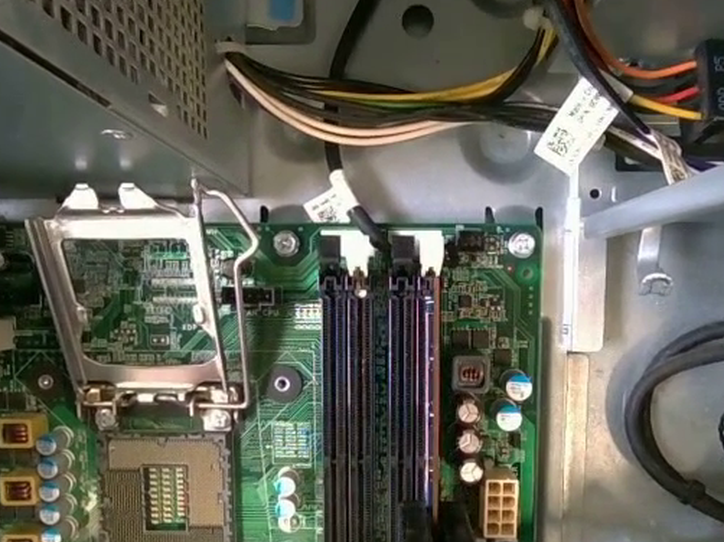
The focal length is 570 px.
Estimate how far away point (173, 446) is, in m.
0.178
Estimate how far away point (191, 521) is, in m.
0.179
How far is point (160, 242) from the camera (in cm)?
17.3
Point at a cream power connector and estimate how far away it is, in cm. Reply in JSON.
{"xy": [498, 502], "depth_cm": 17.0}
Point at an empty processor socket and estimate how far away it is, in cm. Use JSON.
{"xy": [172, 493], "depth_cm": 18.0}
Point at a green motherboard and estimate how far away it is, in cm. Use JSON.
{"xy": [280, 322], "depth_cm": 17.6}
